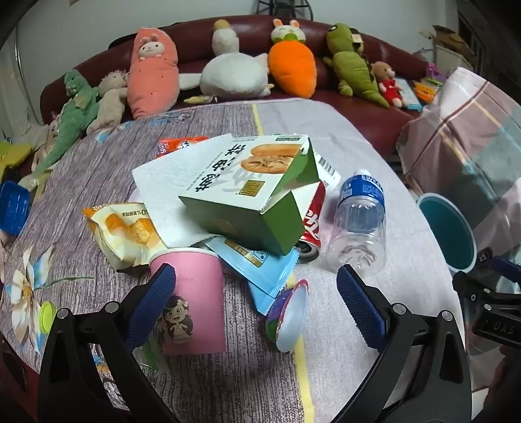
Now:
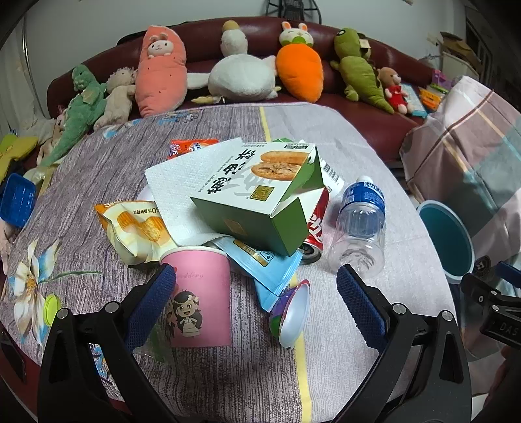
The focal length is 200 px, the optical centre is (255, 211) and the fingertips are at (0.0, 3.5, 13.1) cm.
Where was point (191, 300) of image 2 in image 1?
[180, 305]
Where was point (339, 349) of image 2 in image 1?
[341, 351]
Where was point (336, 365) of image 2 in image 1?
[338, 368]
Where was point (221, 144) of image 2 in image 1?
[210, 141]
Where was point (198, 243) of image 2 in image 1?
[188, 244]
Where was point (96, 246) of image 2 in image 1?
[88, 251]
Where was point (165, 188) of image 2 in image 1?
[153, 188]
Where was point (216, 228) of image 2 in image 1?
[207, 228]
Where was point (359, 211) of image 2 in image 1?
[358, 205]
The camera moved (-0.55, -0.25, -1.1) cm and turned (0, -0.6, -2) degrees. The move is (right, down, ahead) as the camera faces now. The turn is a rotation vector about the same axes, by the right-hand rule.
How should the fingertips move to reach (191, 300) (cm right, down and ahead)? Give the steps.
Same point in image 1: (180, 305)
Lens distortion: too large to triangulate
Estimated depth ≈ 14.0 cm
Right of the camera ≈ -5.0 cm
Down from the camera ≈ 7.0 cm
Offset = (right, down, depth) − fingertips = (-5.0, 7.0, 14.0) − (0.0, 3.5, 13.1) = (-5.0, 3.5, 0.9) cm
Is that point where the fingertips would close? no
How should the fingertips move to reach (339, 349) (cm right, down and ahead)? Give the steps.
Same point in image 1: (341, 351)
Lens distortion: too large to triangulate
Estimated depth ≈ 15.9 cm
Right of the camera ≈ 8.9 cm
Down from the camera ≈ 14.5 cm
Offset = (right, down, depth) − fingertips = (8.9, 14.5, 15.9) − (0.0, 3.5, 13.1) = (8.9, 11.0, 2.8) cm
Is that point where the fingertips would close? no
